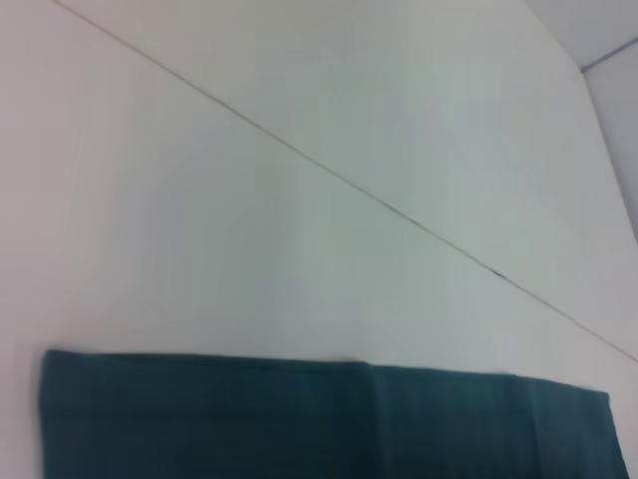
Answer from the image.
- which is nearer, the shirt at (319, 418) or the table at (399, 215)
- The shirt, I think.
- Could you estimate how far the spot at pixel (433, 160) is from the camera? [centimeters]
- About 52.9 cm from the camera.
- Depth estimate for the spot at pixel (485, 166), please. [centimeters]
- It's roughly 61.4 cm from the lens.
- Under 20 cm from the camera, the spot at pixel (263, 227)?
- No.
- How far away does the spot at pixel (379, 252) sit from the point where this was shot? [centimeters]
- 41.1 cm, roughly.
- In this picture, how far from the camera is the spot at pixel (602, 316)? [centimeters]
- 69.3 cm, roughly.
